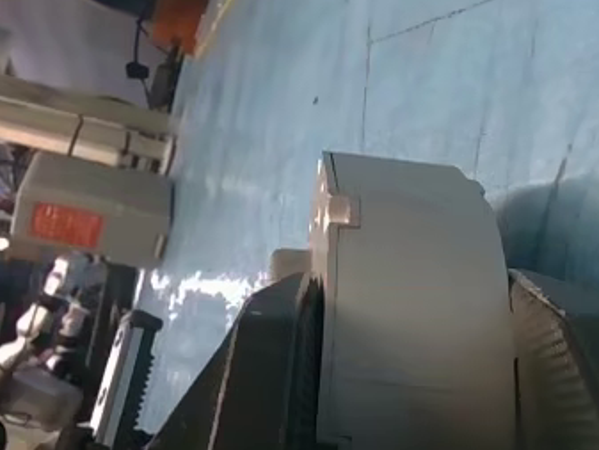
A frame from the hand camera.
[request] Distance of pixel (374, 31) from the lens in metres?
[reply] 0.264 meters
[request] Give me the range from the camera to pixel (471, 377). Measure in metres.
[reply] 0.088 meters
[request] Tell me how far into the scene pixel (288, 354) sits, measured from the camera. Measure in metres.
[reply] 0.075 meters
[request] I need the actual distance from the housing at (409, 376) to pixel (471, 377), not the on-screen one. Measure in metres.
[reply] 0.008 meters
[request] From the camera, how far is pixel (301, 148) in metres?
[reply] 0.326 meters
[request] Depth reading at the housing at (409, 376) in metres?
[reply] 0.087 meters
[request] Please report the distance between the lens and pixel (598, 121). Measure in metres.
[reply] 0.125 meters
